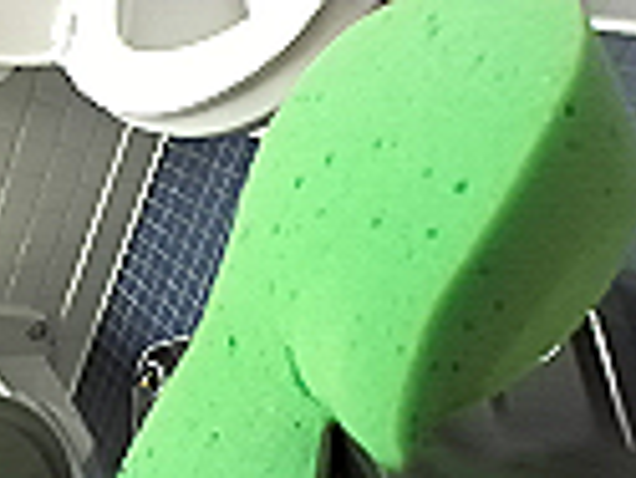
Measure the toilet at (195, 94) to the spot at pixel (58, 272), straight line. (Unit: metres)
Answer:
Around 0.80 meters
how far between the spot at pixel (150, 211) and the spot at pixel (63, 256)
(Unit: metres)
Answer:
Around 0.24 meters
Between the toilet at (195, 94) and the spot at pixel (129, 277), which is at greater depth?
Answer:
The spot at pixel (129, 277)
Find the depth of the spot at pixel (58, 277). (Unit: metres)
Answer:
Around 1.07 meters
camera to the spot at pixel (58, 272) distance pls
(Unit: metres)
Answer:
Around 1.06 meters
